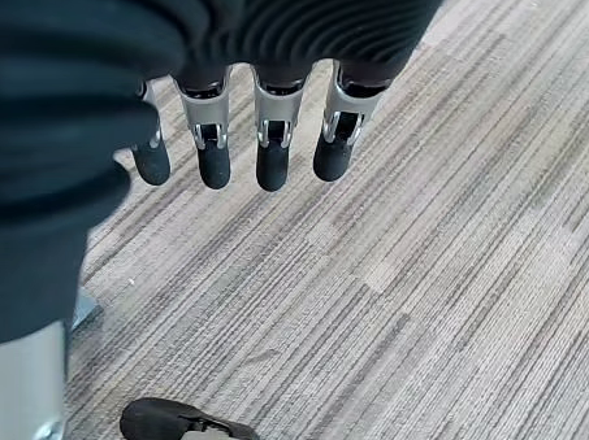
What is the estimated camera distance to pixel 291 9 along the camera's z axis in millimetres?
90

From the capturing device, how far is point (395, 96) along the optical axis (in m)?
0.756

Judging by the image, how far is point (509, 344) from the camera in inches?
22.53

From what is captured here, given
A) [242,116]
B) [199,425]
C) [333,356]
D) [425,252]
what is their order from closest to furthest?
[199,425] → [333,356] → [425,252] → [242,116]

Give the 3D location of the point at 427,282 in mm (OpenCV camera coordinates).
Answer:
(187, 91, 605)

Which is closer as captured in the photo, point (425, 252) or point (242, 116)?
point (425, 252)

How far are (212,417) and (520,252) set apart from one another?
1.615ft

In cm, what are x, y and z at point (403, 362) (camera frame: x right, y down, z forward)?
(14.5, 19.2, 54.9)

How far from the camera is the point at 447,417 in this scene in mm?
521

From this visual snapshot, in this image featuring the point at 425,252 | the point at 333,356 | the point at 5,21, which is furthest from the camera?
the point at 425,252

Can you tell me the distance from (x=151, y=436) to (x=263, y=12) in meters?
0.507

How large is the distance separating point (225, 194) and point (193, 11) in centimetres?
58.6

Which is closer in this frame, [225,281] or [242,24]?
[242,24]

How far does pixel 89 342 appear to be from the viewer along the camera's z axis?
0.521 metres

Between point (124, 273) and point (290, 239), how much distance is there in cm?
25.3

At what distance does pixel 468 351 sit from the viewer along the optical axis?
0.564 m

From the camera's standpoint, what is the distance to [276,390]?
517 millimetres

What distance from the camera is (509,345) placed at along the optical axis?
0.571 m

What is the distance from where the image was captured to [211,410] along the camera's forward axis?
0.496m

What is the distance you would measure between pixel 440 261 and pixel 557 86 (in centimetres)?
39.1

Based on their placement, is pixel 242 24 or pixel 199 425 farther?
pixel 199 425

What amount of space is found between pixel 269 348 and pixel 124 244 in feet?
0.883

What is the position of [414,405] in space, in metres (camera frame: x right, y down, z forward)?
(0.154, 0.240, 0.525)
